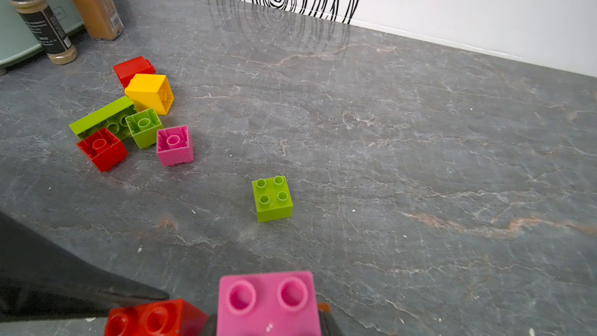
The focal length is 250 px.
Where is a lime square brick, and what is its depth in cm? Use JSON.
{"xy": [272, 193], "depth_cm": 22.1}
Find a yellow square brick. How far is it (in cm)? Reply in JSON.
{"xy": [147, 90], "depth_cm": 28.6}
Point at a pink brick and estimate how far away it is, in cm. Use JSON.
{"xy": [269, 334], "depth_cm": 7.3}
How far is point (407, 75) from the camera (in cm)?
35.1
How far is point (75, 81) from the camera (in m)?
0.348
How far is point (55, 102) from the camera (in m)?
0.322
